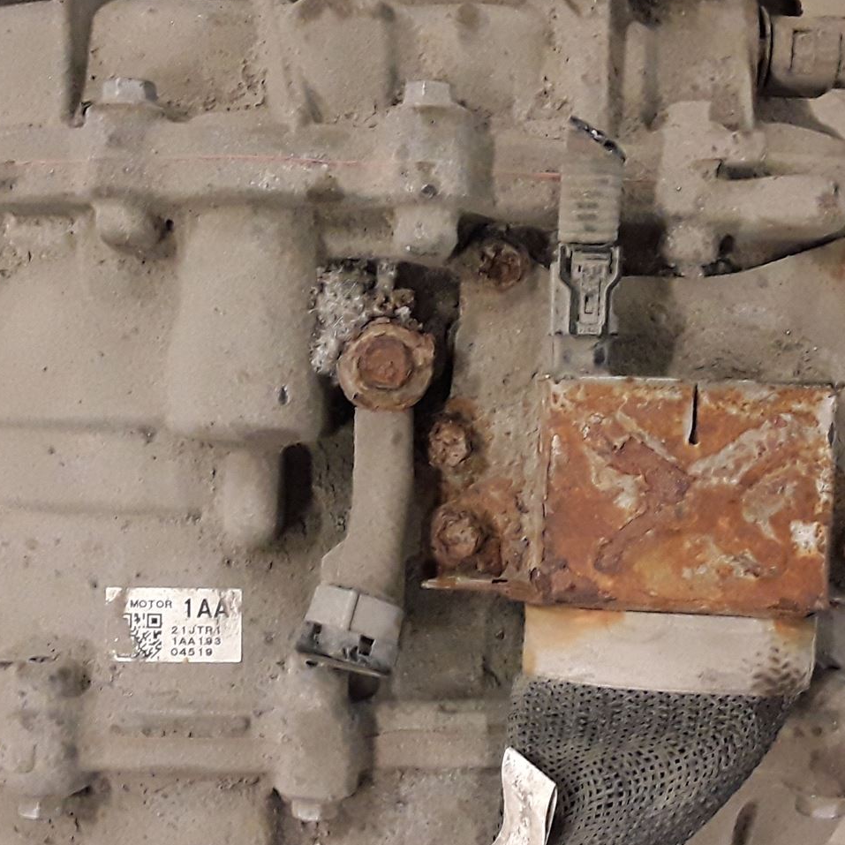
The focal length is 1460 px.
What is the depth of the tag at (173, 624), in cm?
49.5
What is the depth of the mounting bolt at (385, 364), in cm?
45.2
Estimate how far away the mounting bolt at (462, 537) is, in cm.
49.7
